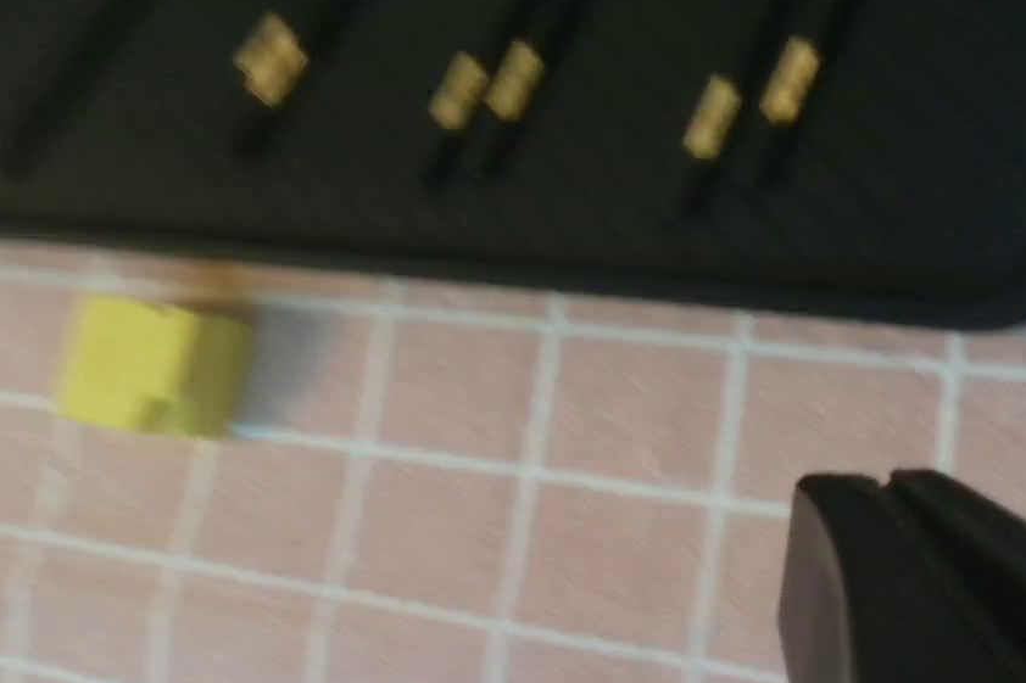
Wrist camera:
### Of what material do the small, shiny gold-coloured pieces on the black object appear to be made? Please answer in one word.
Metal

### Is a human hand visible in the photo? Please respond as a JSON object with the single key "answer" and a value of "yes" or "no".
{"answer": "no"}

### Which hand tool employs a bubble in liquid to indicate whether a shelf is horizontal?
A spirit level

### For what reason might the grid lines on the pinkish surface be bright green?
The grid lines on the pinkish surface are not bright green but whitish.

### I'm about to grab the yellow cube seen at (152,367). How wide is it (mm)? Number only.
37

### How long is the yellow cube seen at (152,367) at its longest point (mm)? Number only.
54

